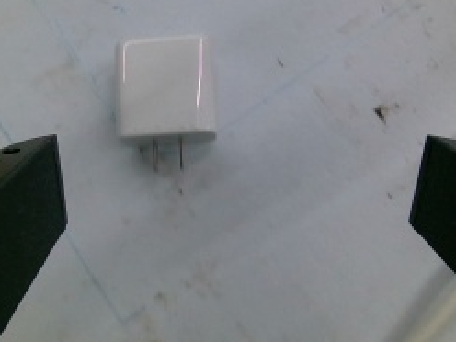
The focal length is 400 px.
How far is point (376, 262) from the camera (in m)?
0.190
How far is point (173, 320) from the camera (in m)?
0.188
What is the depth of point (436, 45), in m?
0.212
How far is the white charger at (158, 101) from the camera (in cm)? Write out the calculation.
True size: about 4.4 cm
Opposite edges: (116, 101), (214, 101)
Apparent size = 214 - 116 = 98 px
Depth = focal length * true size / apparent size = 400 * 4.4 / 98 = 18.0 cm
